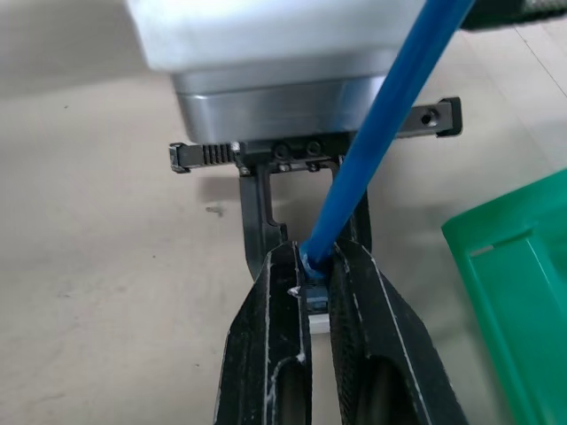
[INFO] the spot at pixel (155,203) observed depth (cm): 16
[INFO] shallower of the spot at pixel (523,87) and the spot at pixel (56,247): spot at pixel (56,247)
[INFO] more distant of the spot at pixel (457,198) / the spot at pixel (90,328): spot at pixel (457,198)
[INFO] depth reading for the spot at pixel (118,350) (cm): 13
[INFO] camera range to the spot at pixel (291,164) (cm): 12
[INFO] 3D distance between the spot at pixel (118,350) and the spot at pixel (291,164) (cm): 9
